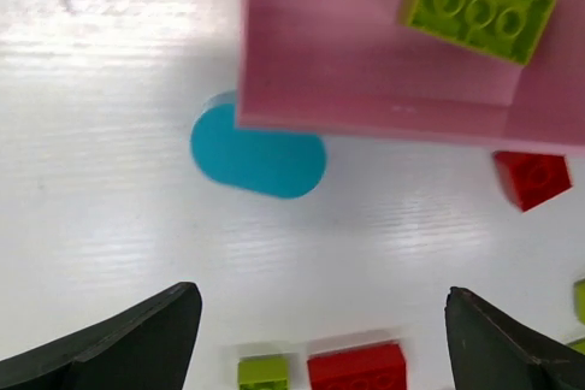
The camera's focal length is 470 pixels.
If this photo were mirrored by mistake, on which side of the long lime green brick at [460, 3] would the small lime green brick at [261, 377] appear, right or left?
right

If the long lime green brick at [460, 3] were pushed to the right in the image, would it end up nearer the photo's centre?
no

